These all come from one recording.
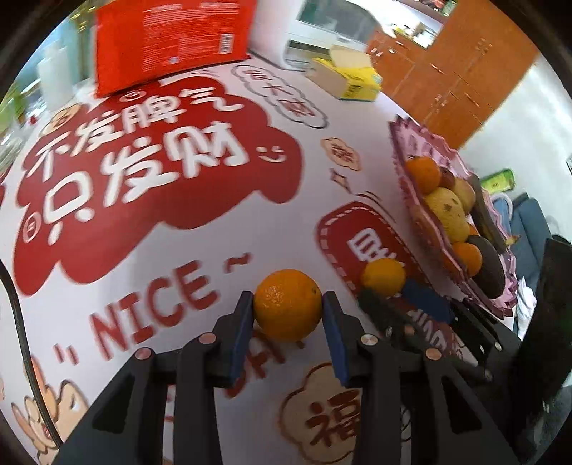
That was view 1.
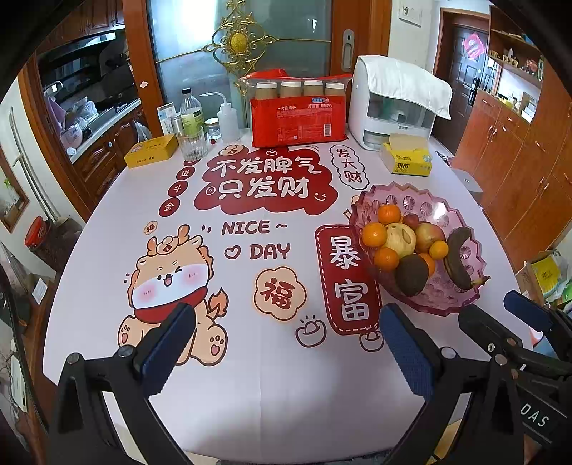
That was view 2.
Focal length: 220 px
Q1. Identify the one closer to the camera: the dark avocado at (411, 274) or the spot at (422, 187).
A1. the dark avocado at (411, 274)

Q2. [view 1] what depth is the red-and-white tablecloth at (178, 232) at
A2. 14.2 cm

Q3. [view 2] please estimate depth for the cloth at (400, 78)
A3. 39.6 cm

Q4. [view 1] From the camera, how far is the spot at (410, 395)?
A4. 6.3 cm

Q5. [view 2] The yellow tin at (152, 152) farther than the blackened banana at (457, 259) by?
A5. 29.0 cm

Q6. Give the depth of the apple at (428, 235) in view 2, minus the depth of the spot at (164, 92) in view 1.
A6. 10.9 cm

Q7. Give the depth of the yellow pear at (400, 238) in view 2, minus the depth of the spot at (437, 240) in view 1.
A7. 18.0 cm

